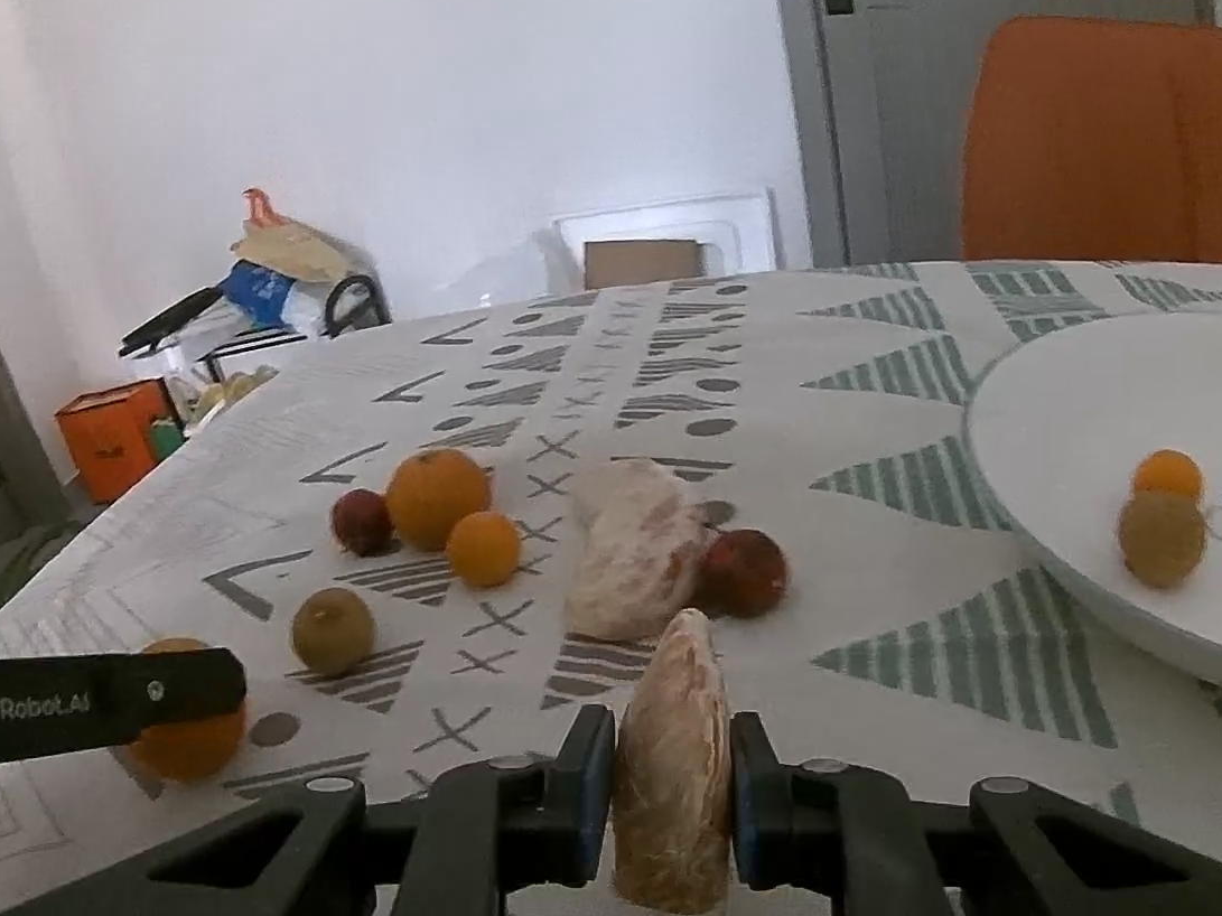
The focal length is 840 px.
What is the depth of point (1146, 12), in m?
1.227
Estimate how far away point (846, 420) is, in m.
0.323
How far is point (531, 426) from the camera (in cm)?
35.7
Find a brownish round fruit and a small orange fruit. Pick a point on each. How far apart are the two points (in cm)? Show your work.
Brownish round fruit: pixel (330, 628), depth ≈ 24.3 cm
Small orange fruit: pixel (437, 487), depth ≈ 29.0 cm
Gap in the image plane ≈ 5.1 cm
Depth gap = 29.0 - 24.3 = 4.7 cm
Distance = sqrt(gap in the image plane^2 + depth gap^2) = sqrt(5.1^2 + 4.7^2) = 6.9 cm
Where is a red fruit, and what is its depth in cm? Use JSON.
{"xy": [362, 517], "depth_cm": 30.1}
